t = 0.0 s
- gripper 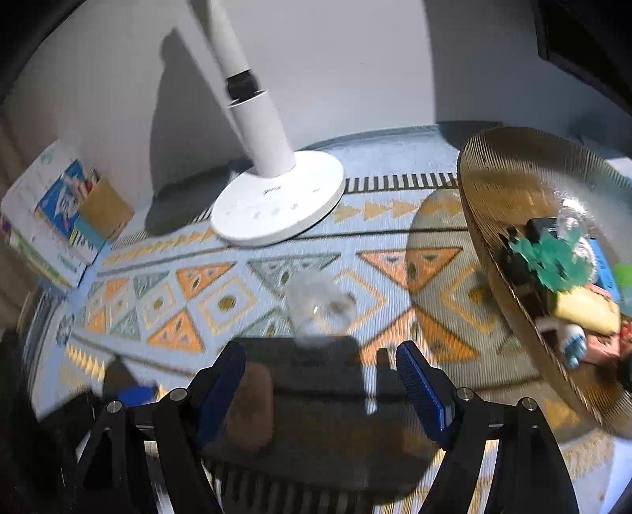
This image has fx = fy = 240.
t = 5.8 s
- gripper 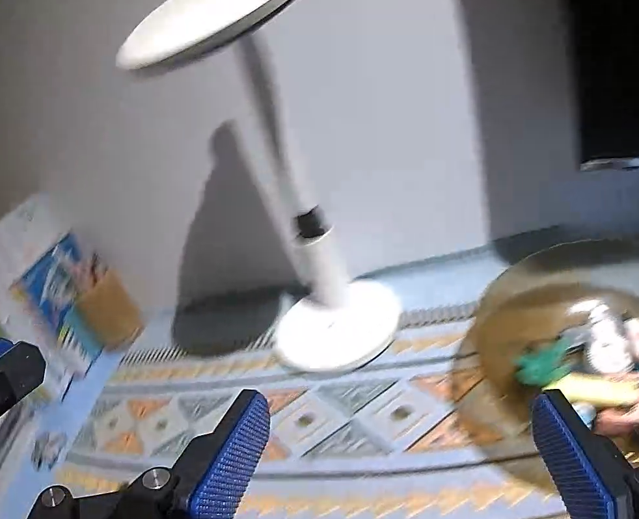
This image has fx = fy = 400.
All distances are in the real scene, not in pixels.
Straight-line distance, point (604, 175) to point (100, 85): 69.7 cm.
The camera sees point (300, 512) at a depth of 29.3 cm.
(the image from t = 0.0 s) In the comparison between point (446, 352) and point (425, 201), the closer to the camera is point (446, 352).
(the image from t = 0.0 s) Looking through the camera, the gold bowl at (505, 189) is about 15.9 cm away.
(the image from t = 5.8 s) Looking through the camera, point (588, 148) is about 30.8 cm away.
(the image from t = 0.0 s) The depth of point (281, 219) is 21.3 cm.
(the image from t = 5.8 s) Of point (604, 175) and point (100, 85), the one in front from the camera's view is point (604, 175).
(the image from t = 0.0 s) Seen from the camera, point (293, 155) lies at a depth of 25.8 cm.
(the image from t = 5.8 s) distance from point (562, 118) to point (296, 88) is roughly 31.6 cm
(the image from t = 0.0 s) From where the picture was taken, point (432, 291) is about 15.5 cm away.
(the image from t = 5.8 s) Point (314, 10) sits 39.0 cm from the camera.
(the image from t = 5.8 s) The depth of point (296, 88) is 44.3 cm.
